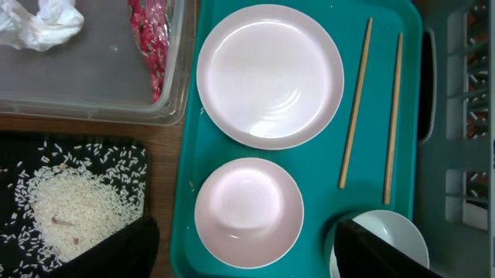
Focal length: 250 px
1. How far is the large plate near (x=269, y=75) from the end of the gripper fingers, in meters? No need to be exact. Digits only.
0.26
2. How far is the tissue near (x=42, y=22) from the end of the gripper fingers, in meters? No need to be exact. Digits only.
0.33
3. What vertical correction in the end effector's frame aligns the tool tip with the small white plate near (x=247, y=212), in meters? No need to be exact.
0.15 down
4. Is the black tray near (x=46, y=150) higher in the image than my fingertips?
yes
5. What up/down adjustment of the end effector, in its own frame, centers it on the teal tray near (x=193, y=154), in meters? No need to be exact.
0.08 down
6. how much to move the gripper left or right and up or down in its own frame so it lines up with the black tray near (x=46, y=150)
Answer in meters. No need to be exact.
0.24 left and 0.07 down
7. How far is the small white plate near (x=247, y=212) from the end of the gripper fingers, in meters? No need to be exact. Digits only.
0.23
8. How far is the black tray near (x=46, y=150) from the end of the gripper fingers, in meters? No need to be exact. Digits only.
0.32
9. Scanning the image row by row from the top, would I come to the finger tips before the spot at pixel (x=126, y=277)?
yes
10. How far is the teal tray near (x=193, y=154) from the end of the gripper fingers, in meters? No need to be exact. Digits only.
0.23
